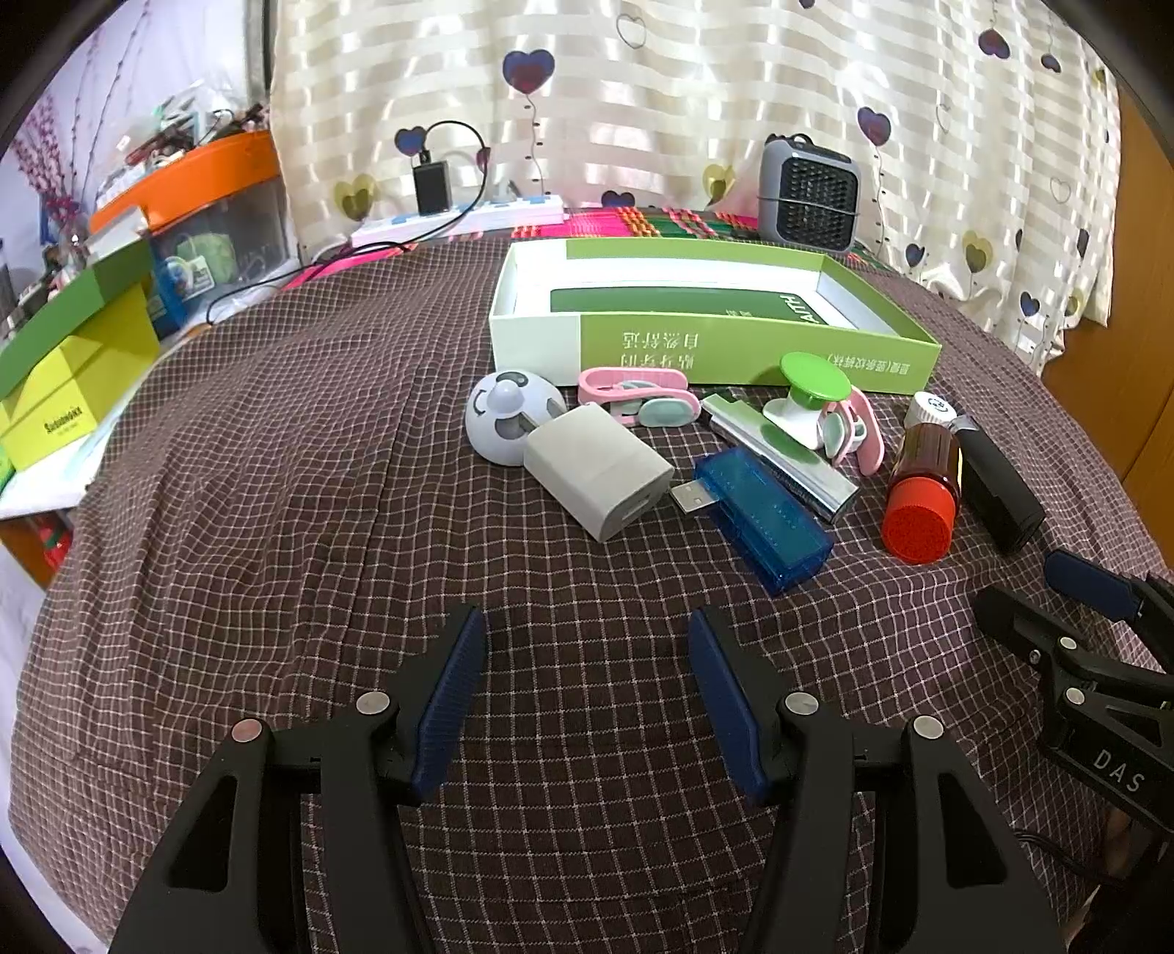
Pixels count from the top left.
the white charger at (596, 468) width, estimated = 4.3 centimeters.
